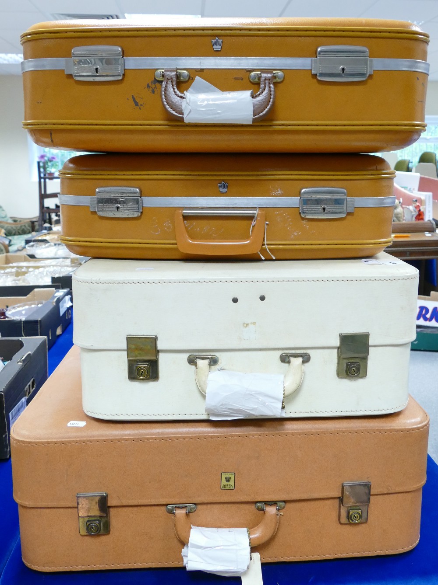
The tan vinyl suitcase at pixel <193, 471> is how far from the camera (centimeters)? 122.9cm.
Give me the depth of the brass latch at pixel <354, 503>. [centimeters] 124.0cm.
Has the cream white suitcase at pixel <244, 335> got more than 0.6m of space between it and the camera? Yes.
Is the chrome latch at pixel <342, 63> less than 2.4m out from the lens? Yes.
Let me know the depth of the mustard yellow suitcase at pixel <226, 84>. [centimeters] 123.8cm.
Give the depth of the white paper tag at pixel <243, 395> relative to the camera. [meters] 1.196m.
